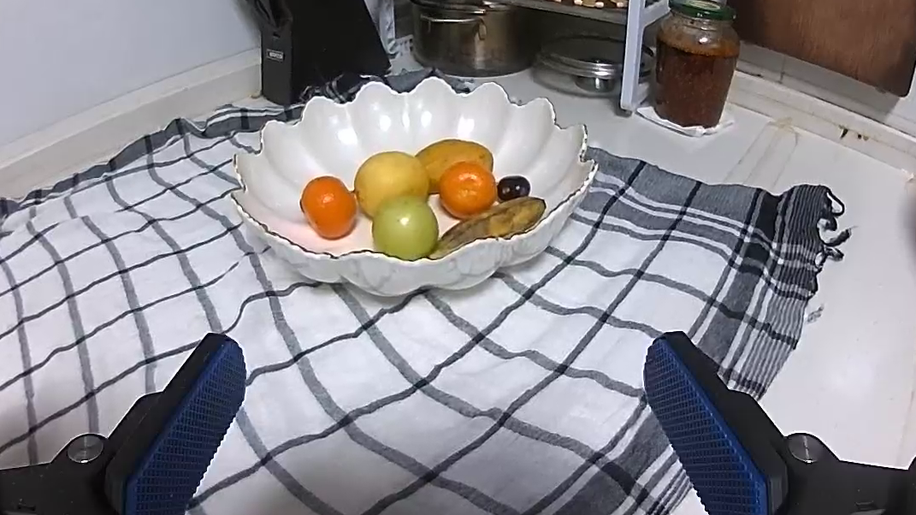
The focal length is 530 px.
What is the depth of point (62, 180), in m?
0.517
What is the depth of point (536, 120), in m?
0.481
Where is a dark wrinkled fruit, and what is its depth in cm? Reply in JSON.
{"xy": [514, 187], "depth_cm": 43.1}
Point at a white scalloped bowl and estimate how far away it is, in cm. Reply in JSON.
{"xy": [333, 137], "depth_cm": 50.6}
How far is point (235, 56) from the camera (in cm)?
69.3
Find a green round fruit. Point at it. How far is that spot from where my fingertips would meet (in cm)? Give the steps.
Where the fingertips would meet: pixel (448, 332), depth ~ 12.9 cm
Green round fruit: pixel (404, 221), depth ~ 36.9 cm
Ahead = object depth - fingertip depth = 36.9 - 12.9 = 24.0 cm
Right of the fingertips ~ -2.8 cm
Down from the fingertips ~ -1.2 cm
Straight-line distance = sqrt(ahead**2 + right**2 + down**2) = sqrt(24.0**2 + (-2.8)**2 + (-1.2)**2) = 24.2 cm
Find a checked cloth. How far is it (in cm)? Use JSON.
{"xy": [428, 465], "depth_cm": 25.5}
